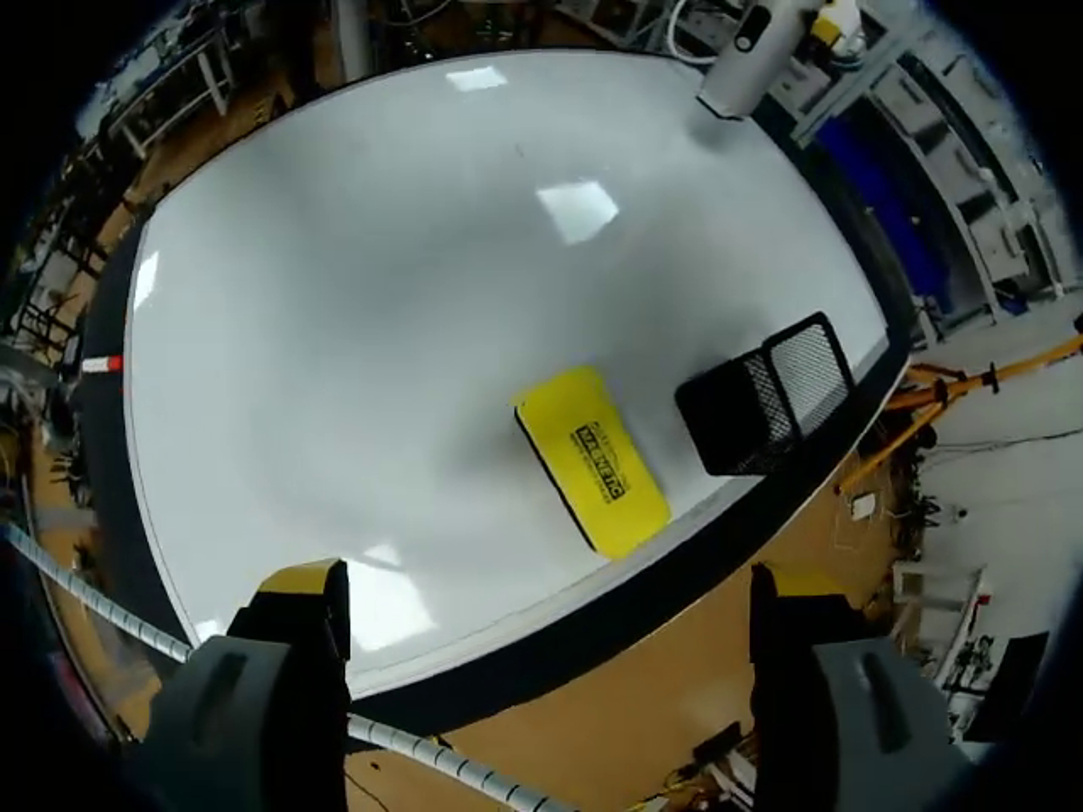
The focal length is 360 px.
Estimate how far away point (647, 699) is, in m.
0.930
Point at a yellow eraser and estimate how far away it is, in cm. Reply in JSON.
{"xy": [569, 418], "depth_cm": 20.1}
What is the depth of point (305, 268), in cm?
20.7
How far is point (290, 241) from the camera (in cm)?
20.7
